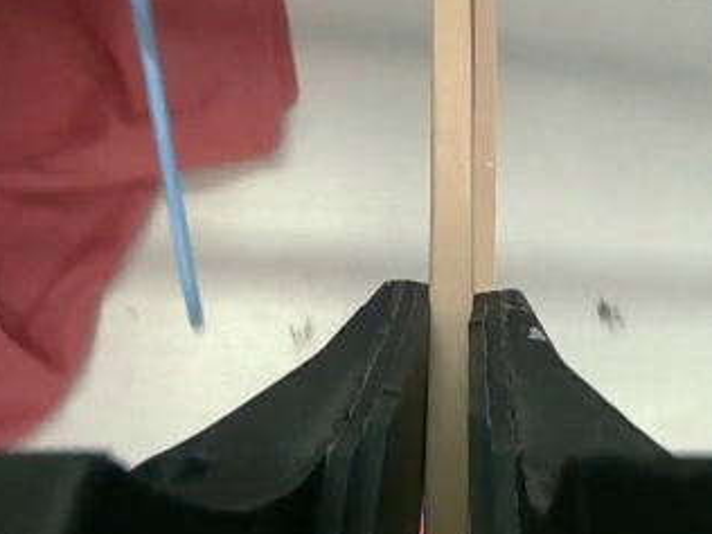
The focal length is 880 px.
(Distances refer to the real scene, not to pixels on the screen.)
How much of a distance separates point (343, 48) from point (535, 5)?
14.6 centimetres

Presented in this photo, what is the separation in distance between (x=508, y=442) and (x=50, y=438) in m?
0.508

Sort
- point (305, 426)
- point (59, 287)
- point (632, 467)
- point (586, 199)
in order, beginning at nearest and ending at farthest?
point (632, 467), point (305, 426), point (59, 287), point (586, 199)

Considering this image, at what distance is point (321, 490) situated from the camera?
68mm

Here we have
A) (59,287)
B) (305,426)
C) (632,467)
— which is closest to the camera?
(632,467)

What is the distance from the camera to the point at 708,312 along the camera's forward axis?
1.870 feet

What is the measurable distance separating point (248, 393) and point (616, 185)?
27.9 cm

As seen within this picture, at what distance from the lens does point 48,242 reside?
22.18 inches

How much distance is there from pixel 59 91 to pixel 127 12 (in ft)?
0.217

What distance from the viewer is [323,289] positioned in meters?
0.571

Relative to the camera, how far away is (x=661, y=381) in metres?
0.558

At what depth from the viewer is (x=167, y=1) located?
600mm

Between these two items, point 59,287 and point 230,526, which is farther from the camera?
point 59,287

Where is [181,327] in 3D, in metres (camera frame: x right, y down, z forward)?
(-0.105, 0.036, 0.563)

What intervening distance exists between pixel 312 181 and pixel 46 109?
17.1 centimetres

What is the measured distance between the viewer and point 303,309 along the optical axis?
0.568 m

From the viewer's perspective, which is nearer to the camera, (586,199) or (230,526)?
(230,526)

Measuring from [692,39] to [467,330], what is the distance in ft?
1.892

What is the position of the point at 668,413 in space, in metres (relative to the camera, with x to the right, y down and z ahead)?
(0.200, 0.095, 0.552)

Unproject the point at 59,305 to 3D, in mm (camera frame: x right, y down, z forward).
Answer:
(-172, 21, 549)

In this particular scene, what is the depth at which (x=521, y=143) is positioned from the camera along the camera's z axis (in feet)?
1.967

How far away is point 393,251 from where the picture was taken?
578 millimetres

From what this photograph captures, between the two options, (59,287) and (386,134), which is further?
(386,134)
